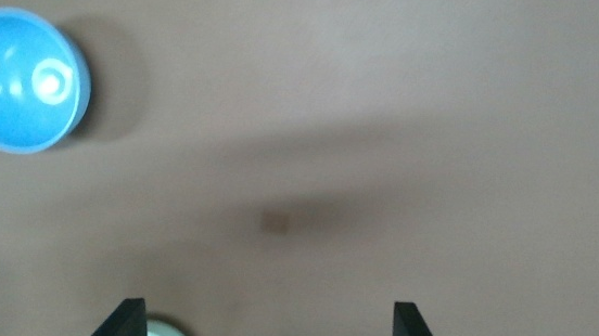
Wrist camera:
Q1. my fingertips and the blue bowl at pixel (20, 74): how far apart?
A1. approx 16.3 inches

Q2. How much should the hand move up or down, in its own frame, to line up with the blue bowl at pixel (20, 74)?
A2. up 4.5 inches

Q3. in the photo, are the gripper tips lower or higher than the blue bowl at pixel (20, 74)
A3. lower

